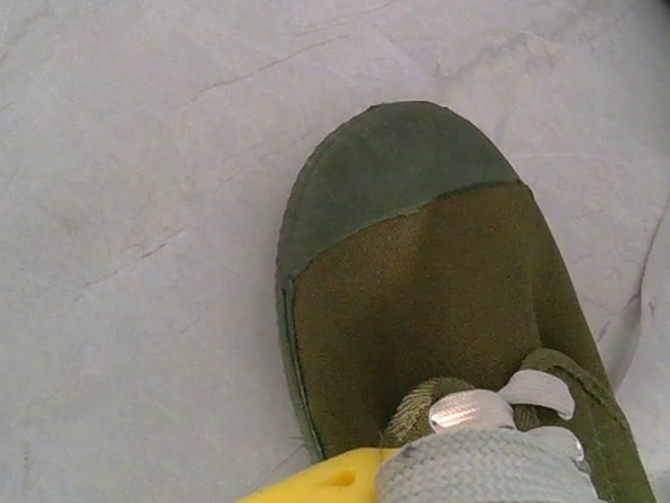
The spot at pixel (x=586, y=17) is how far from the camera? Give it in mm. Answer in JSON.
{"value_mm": 278}
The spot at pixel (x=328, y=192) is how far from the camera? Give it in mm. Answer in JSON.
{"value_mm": 180}
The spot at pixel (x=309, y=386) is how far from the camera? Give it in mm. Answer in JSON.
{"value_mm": 168}
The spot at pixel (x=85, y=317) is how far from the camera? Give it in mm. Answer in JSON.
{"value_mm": 188}
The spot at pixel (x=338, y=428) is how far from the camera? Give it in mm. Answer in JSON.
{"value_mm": 164}
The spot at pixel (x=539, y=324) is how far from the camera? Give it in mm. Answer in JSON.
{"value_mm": 177}
